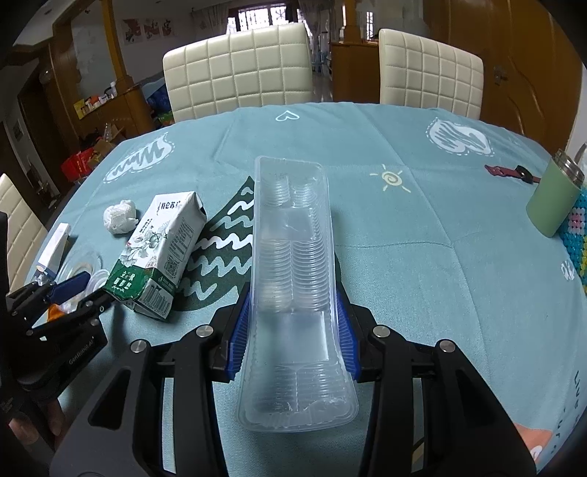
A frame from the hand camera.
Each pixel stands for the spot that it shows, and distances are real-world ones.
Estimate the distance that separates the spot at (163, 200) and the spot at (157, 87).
around 2.809 m

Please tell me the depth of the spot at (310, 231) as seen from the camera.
around 0.146 m

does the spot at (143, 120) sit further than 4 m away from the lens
no

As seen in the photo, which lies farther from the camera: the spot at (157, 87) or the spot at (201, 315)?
the spot at (157, 87)

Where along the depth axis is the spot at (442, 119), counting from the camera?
around 0.350 m

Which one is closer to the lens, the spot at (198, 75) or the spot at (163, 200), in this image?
the spot at (163, 200)

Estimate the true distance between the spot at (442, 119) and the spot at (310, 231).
around 0.436 m

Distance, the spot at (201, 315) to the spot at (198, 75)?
around 0.589 m

